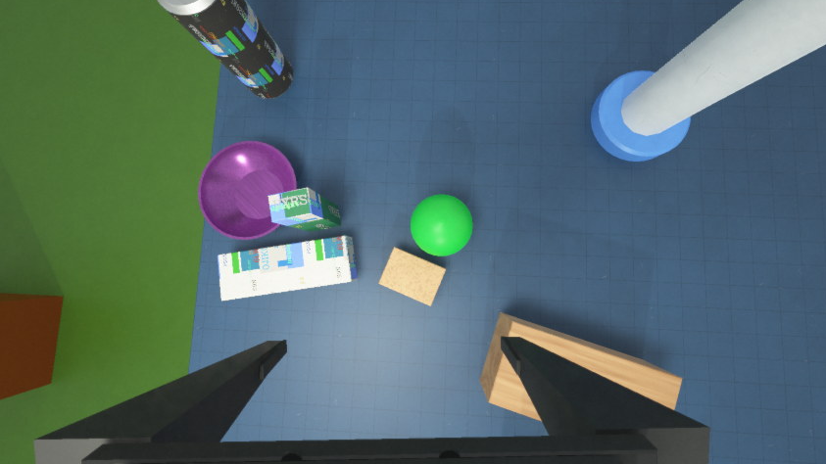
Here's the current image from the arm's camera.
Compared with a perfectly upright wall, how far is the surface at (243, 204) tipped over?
89°
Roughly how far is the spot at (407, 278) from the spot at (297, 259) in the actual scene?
10.8 centimetres
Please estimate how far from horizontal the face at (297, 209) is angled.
1°
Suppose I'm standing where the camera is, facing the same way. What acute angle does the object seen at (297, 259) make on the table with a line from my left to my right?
8°
